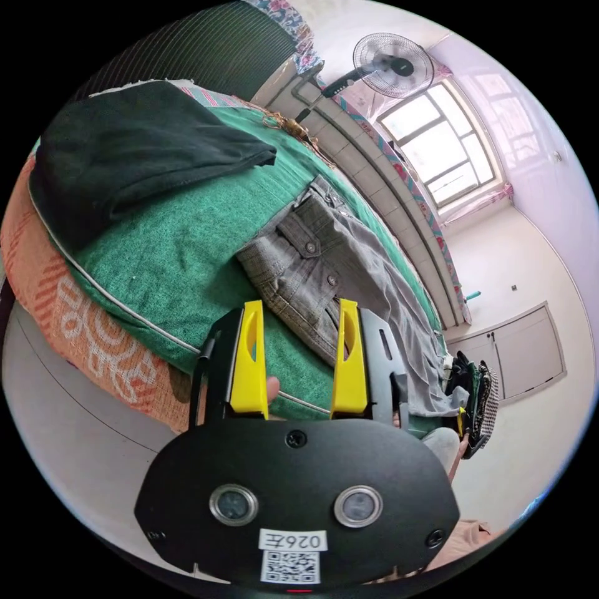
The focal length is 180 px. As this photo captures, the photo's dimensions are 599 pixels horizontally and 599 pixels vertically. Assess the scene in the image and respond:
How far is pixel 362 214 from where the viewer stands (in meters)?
0.62

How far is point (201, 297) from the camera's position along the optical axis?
15.0 centimetres

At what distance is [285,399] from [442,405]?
2.576 ft

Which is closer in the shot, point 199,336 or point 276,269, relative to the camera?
point 199,336

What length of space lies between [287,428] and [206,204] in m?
0.25

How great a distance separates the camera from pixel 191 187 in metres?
0.18

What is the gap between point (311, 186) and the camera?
38.2 cm

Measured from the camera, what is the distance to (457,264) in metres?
2.54

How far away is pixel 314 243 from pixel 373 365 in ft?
0.73

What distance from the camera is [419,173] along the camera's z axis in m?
2.38

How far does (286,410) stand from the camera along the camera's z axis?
164mm

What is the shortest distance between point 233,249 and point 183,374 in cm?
14.5

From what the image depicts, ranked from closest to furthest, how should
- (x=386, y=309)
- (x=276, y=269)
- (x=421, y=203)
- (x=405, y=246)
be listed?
(x=276, y=269), (x=386, y=309), (x=421, y=203), (x=405, y=246)

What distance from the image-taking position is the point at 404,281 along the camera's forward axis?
1.990 ft

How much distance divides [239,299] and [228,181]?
203mm

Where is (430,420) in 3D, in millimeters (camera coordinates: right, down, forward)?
(487, 443, 471)

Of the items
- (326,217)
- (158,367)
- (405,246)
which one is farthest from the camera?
(405,246)

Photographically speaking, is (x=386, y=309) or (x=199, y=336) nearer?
(x=199, y=336)

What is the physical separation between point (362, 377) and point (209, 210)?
0.24 metres

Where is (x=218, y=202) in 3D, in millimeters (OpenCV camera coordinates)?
(-114, -138, 202)

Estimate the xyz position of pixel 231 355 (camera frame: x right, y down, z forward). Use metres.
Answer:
(-0.035, 0.025, 0.080)

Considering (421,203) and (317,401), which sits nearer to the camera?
(317,401)

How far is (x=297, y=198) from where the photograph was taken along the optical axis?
1.078 ft
